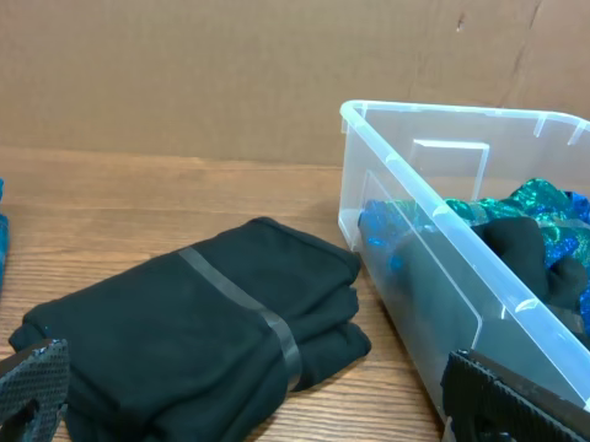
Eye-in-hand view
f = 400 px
Point [479, 338] is how far from the camera? (in cm) Answer: 22.6 cm
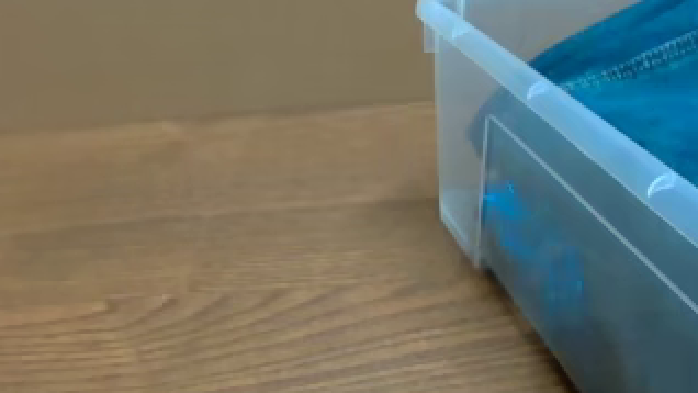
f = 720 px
Point [521, 222] is how far from the camera? (in cm) Answer: 35.2 cm
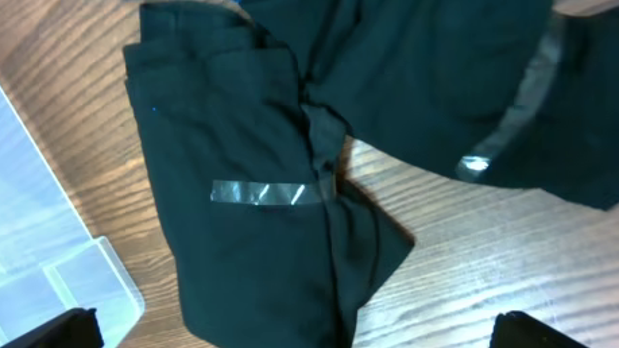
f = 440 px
Point [247, 24] is how far from the camera? (in cm) Answer: 23.1 cm
